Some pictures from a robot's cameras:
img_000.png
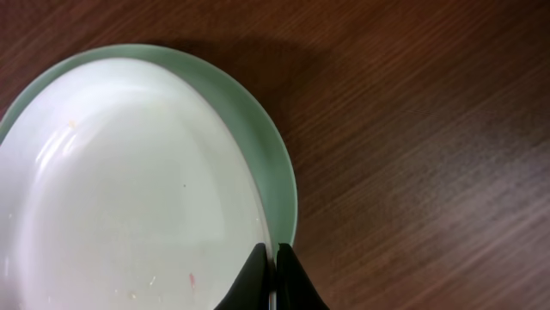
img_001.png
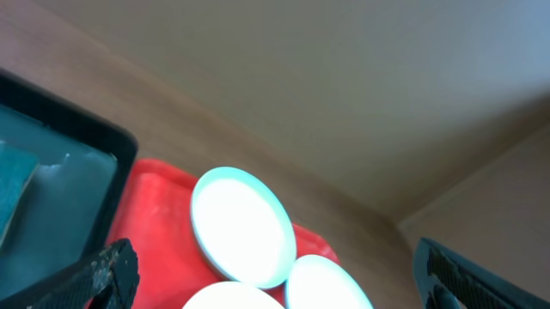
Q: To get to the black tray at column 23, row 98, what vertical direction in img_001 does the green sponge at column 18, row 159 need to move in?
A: up
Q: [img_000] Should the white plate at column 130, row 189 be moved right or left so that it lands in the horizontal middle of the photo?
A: right
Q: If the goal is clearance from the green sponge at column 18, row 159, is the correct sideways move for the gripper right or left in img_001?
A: right
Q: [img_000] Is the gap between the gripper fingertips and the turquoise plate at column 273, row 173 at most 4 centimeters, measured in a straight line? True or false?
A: false
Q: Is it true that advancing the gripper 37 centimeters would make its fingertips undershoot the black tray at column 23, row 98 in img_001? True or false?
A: false
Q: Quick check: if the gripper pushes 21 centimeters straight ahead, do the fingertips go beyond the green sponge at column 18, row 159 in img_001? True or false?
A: true
